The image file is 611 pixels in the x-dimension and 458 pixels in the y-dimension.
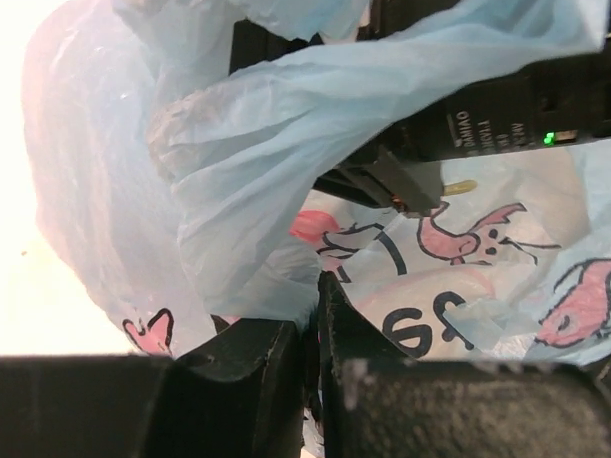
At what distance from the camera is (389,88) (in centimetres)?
10.2

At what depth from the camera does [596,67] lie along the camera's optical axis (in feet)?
0.31

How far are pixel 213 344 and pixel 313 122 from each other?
5.6 centimetres

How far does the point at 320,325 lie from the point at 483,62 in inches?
2.77

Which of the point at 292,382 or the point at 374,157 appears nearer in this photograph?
the point at 292,382

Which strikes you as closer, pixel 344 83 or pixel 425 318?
pixel 344 83

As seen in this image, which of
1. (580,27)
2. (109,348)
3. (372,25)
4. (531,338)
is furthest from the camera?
(109,348)

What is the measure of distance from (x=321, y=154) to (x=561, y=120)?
0.205 feet

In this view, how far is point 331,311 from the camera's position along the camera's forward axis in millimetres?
103

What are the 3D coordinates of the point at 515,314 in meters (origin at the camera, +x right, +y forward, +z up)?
(0.118, 0.235, -0.048)

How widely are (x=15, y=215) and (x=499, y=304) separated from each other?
0.31m

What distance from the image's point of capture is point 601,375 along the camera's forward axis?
34.4cm

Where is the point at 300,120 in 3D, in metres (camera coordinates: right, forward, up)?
(-0.001, 0.106, 0.026)

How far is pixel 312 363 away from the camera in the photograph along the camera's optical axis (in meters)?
0.11

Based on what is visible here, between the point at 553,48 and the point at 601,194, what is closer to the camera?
the point at 553,48

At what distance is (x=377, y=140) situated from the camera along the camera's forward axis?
4.64 inches

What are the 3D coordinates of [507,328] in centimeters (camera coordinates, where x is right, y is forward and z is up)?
(11.3, 23.4, -5.5)

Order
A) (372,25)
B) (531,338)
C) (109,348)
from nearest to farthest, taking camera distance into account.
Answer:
(372,25)
(531,338)
(109,348)

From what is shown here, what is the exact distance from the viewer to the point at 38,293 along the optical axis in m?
0.29

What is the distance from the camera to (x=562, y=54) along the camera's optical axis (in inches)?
3.57

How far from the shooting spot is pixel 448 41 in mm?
95

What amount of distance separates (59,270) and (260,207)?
24.0cm
